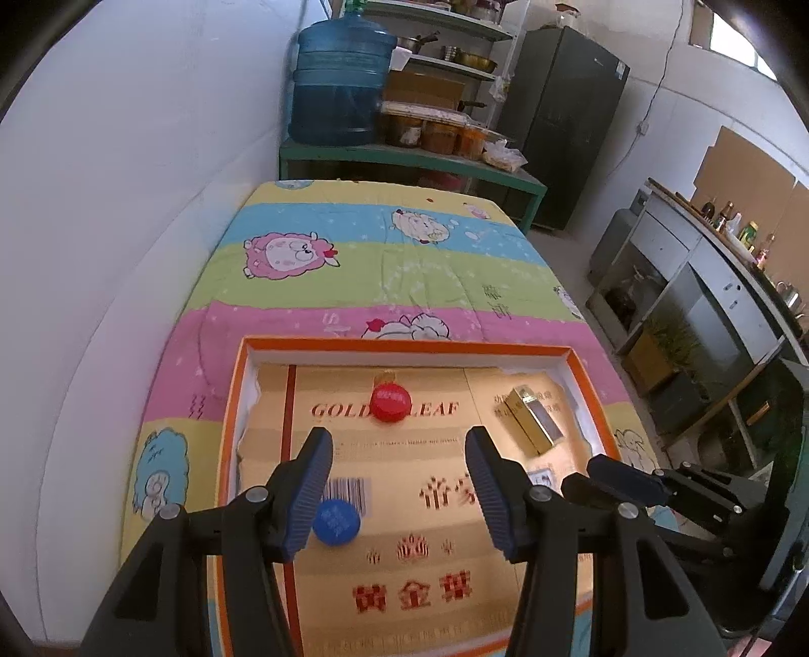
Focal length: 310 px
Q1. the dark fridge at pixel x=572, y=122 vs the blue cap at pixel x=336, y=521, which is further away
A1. The dark fridge.

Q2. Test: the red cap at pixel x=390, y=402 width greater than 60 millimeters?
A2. No.

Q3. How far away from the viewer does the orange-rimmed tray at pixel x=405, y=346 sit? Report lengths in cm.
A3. 24.9 centimeters.

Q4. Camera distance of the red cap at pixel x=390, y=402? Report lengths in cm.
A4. 22.8 centimeters.

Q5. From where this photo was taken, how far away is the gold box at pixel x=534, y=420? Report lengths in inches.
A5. 9.2 inches.

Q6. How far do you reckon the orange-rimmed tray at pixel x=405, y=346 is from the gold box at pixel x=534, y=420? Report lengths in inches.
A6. 4.8 inches.

